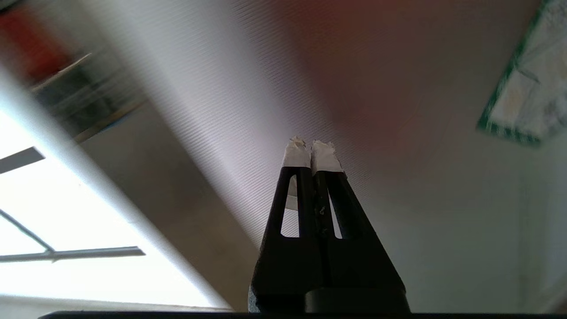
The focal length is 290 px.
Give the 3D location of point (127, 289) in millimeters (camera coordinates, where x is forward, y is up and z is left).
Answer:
(1727, -800, 969)

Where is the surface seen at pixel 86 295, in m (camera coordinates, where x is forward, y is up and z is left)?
(1.963, -0.951, 1.394)

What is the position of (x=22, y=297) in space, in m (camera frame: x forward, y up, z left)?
(2.369, -1.171, 2.218)

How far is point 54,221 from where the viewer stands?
1.565 meters

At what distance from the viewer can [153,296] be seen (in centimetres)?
168.2

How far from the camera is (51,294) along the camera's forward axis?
213.3 cm

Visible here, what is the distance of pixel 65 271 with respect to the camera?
1.791 m

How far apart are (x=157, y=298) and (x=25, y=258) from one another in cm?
103.5

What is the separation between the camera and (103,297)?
1.895 metres

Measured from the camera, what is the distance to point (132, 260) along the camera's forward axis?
4.889ft

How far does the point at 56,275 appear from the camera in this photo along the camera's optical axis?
1.877 m

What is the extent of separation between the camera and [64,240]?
1677 mm

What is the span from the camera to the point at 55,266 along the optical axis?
1.790m
